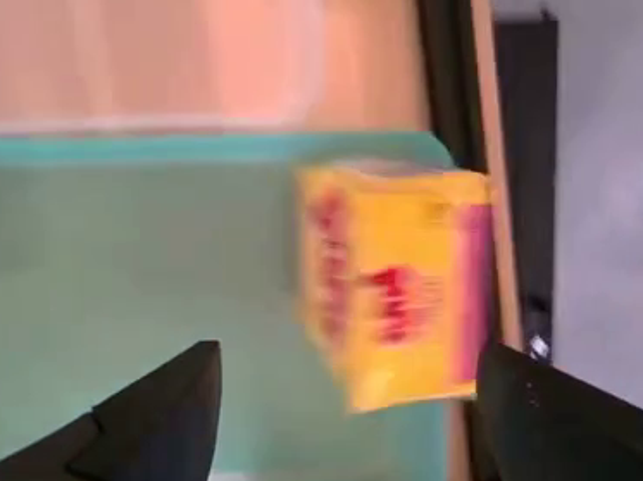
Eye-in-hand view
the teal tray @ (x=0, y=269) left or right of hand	Left.
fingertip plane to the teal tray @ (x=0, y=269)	156 mm.
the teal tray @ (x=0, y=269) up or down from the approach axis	Down.
